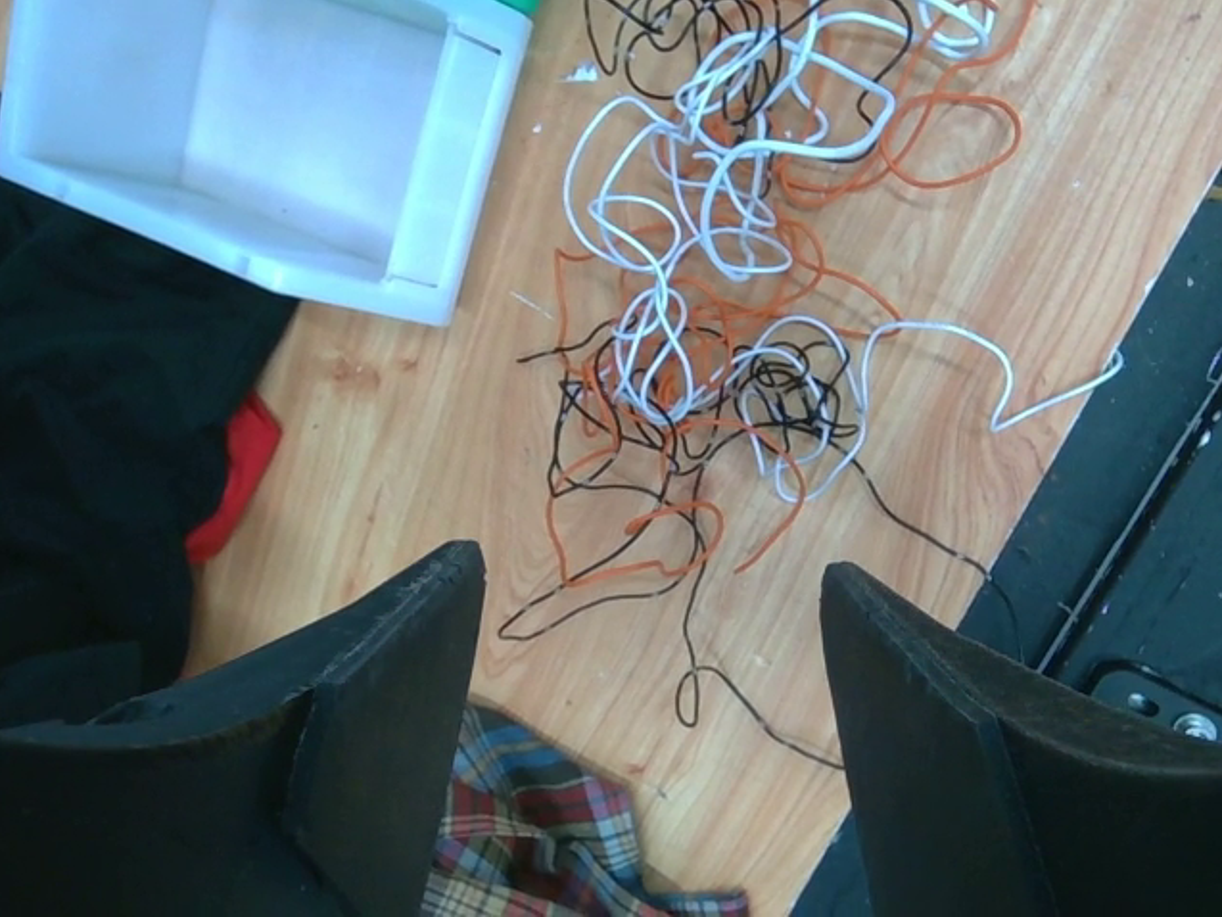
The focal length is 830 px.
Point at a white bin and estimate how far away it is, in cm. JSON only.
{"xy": [269, 129], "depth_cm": 37.2}
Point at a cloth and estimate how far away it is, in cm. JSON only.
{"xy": [540, 829], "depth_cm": 35.7}
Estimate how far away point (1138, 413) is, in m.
0.305
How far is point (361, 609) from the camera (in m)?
0.109
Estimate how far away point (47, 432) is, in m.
0.392
